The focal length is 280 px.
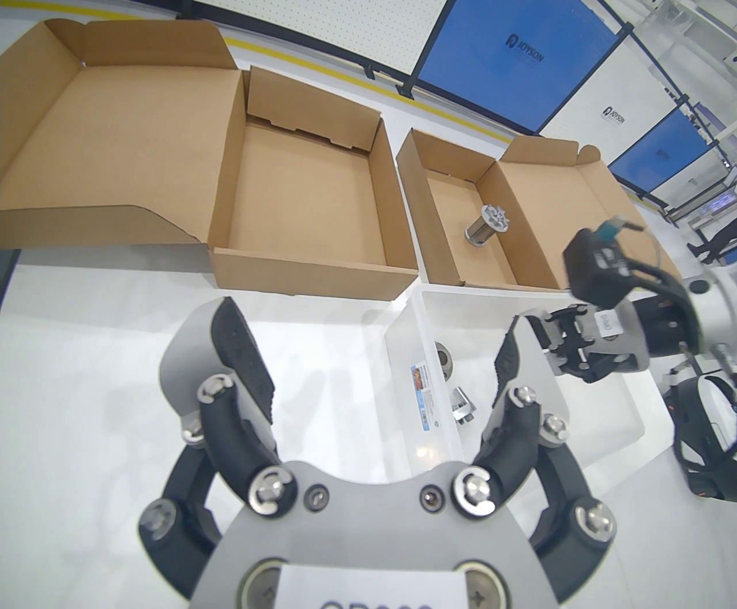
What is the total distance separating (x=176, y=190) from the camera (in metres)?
0.256

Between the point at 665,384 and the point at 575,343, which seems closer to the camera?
the point at 575,343

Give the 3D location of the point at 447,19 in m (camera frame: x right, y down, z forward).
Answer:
(0.483, -1.739, 1.572)

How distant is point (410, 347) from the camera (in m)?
0.284

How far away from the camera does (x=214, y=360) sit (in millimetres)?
82

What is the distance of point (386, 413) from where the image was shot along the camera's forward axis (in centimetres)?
30.3

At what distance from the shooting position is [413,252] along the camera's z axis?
1.118 ft

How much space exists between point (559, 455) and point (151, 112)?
45.9cm

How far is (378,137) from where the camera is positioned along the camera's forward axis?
455 millimetres

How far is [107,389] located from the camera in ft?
0.714

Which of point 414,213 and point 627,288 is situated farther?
point 414,213

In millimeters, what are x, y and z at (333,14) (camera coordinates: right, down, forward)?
(-198, -1637, 1452)

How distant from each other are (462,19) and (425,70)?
1.128ft

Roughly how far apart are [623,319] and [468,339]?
184 mm

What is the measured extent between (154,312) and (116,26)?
1.176ft

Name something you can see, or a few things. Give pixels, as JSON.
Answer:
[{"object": "clear bin", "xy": [398, 346]}]

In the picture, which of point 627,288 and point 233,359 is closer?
point 233,359

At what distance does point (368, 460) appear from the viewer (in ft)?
0.900
